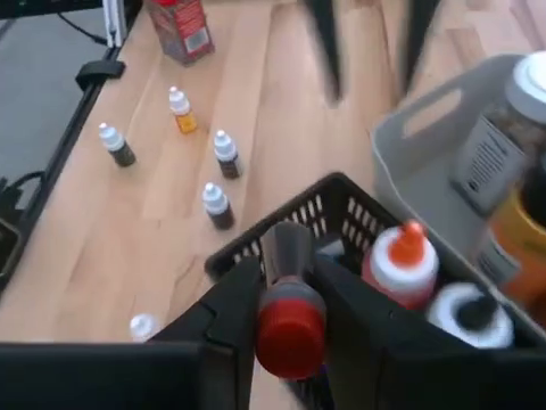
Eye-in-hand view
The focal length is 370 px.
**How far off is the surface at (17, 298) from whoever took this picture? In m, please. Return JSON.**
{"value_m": 0.288}

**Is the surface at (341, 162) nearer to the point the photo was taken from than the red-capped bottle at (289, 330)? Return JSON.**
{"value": false}

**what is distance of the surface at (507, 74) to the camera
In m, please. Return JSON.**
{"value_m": 0.261}

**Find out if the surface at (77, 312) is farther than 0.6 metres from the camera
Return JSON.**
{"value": false}

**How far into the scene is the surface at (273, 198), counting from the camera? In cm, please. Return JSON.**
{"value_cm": 31.3}

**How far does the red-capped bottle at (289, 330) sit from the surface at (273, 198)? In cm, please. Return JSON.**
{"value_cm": 23.6}

